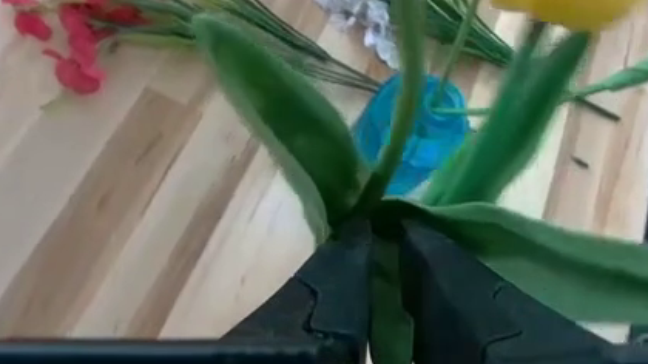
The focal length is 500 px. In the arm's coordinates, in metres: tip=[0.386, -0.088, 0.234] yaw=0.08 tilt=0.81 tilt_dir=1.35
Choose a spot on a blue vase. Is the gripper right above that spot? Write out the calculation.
Blue vase: at (442, 128)
Spot straight below the gripper: (252, 327)
Offset right in the picture ~ 0.089 m
Offset up in the picture ~ 0.104 m
Picture right, in the arm's axes = (cos(yaw), sin(yaw)) = (cos(0.08), sin(0.08)) = (0.997, 0.080)
Picture up, in the arm's axes = (-sin(yaw), cos(yaw)) = (-0.080, 0.997)
Move = offset right * picture right + offset up * picture up = 0.089 * (0.997, 0.080) + 0.104 * (-0.080, 0.997) = (0.080, 0.111) m
Target = tip + move = (0.386, -0.088) + (0.080, 0.111) = (0.466, 0.023) m
Length of the move = sqrt(0.080**2 + 0.111**2) = 0.137 m
Lined up (within 0.02 m)? 0.137 >= 0.02, so no
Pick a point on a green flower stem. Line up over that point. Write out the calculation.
Green flower stem: at (455, 53)
Spot straight below the gripper: (252, 327)
Offset right in the picture ~ 0.143 m
Offset up in the picture ~ 0.213 m
Picture right, in the arm's axes = (cos(yaw), sin(yaw)) = (cos(0.08), sin(0.08)) = (0.997, 0.080)
Picture up, in the arm's axes = (-sin(yaw), cos(yaw)) = (-0.080, 0.997)
Move = offset right * picture right + offset up * picture up = 0.143 * (0.997, 0.080) + 0.213 * (-0.080, 0.997) = (0.126, 0.224) m
Target = tip + move = (0.386, -0.088) + (0.126, 0.224) = (0.512, 0.136) m
Length of the move = sqrt(0.126**2 + 0.224**2) = 0.257 m
Already lined up (within 0.02 m)? 0.257 >= 0.02, so no
